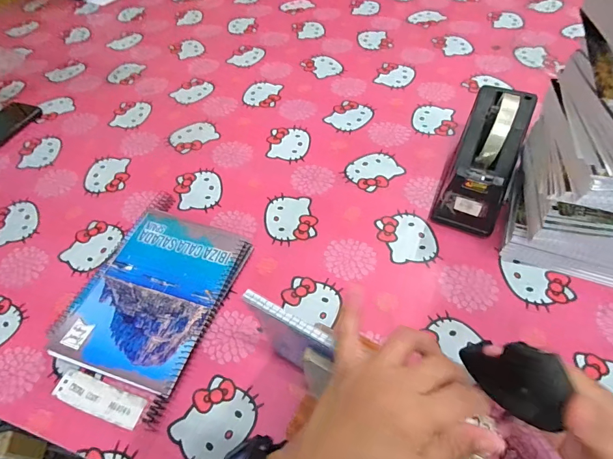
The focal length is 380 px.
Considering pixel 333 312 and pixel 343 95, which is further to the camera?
pixel 343 95

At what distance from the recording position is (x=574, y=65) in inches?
14.95

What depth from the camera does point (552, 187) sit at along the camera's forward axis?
0.379m

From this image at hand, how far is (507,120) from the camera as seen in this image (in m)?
0.469

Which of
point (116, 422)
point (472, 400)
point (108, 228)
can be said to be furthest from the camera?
point (108, 228)

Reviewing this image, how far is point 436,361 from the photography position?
0.241 meters

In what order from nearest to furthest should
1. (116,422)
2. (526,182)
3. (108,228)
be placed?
(116,422)
(526,182)
(108,228)

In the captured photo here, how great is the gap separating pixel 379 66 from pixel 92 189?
0.576 meters

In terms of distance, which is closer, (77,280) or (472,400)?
(472,400)

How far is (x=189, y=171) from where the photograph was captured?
610 mm

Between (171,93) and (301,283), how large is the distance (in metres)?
0.503

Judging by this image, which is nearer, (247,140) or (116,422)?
(116,422)

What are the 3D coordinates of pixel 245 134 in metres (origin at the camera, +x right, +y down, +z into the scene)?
(-0.107, -0.166, 0.660)

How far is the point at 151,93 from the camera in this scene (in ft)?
2.492

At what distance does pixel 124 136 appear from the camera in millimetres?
682

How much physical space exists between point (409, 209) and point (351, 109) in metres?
0.247

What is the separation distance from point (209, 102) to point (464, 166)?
1.585ft

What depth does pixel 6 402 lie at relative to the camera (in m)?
0.415

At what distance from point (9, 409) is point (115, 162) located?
0.383 m

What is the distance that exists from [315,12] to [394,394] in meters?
0.951

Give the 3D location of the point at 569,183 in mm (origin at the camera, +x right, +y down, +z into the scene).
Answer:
(248, -44, 359)

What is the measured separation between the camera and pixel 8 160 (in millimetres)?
662

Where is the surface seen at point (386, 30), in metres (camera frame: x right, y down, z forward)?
(0.179, -0.445, 0.848)
